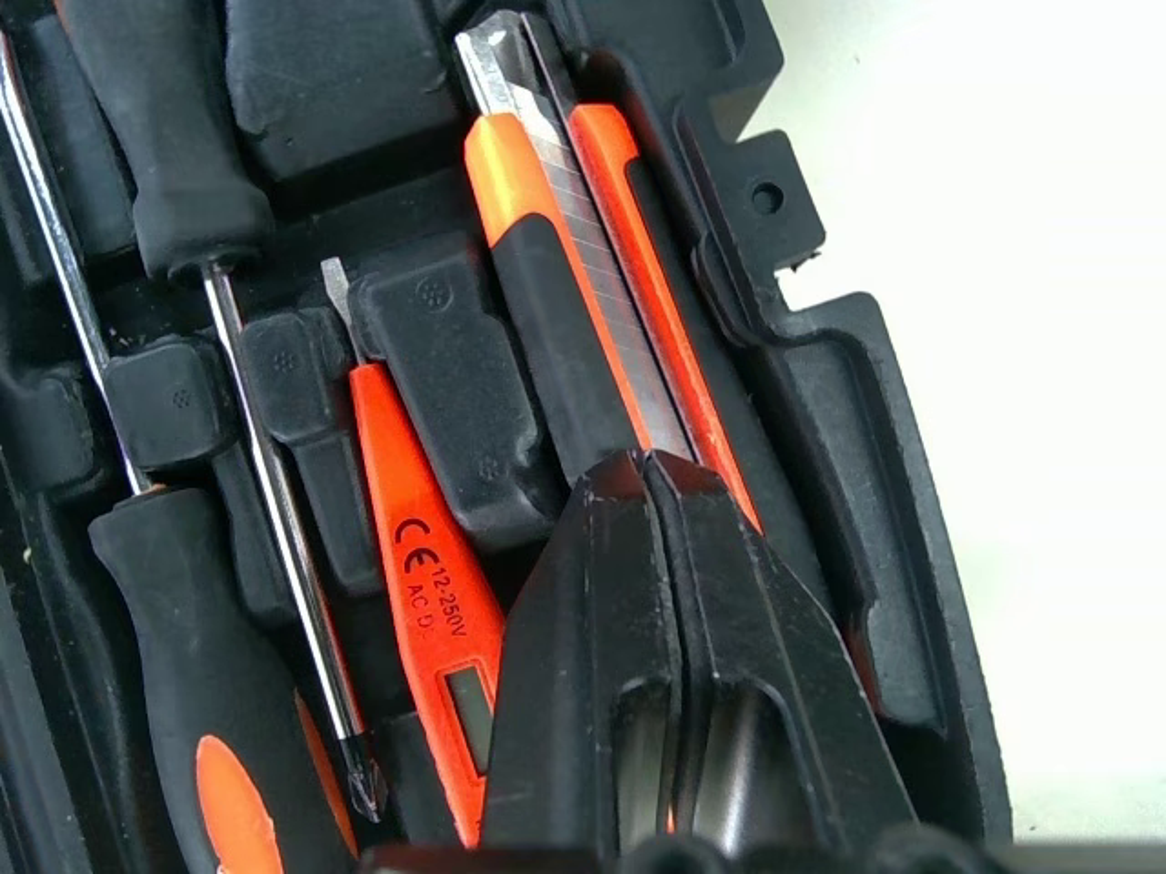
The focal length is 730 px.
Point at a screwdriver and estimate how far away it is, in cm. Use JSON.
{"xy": [164, 164], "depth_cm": 10.9}
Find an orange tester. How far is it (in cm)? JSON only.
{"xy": [423, 581], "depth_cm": 10.9}
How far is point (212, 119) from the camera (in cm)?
11.3
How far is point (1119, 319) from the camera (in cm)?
12.5
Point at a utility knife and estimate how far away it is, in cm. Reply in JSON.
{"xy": [547, 257], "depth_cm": 10.7}
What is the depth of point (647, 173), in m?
0.114
